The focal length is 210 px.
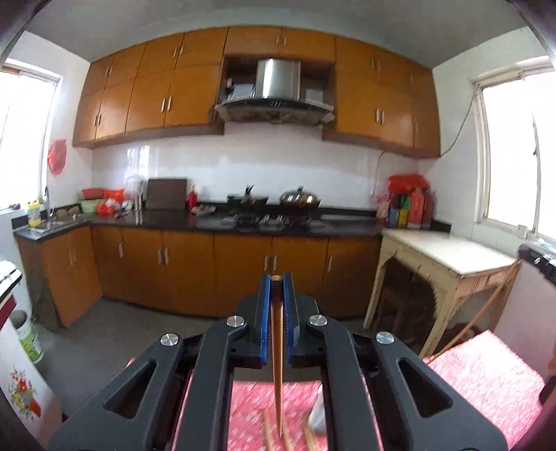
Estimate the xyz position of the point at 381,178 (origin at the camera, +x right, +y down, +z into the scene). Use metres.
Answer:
(1.025, -0.467, 1.901)

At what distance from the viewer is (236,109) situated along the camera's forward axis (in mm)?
1376

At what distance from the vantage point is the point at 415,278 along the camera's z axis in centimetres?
136.8

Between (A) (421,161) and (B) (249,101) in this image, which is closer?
(B) (249,101)

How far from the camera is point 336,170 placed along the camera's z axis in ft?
6.114

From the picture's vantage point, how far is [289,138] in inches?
70.29

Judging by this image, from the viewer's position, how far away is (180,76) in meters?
1.265

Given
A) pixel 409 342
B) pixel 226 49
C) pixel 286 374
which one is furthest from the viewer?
pixel 226 49

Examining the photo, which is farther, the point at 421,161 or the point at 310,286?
the point at 421,161

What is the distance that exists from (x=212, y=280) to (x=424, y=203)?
1869 mm

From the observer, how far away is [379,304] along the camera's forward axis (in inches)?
51.47

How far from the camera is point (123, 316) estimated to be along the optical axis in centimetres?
124.9

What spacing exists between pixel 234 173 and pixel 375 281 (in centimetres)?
145.2

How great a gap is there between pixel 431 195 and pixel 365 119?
3.085 feet

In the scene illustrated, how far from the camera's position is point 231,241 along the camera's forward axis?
4.432ft

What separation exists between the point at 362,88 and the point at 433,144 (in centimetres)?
83.8

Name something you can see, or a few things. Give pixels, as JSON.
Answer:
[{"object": "brown wooden chopstick", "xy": [277, 354]}, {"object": "red patterned tablecloth", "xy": [487, 378]}, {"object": "loose chopsticks", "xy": [288, 437]}, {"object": "holder", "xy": [318, 416]}]

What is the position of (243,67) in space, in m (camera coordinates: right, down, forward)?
(-0.301, -1.379, 1.486)
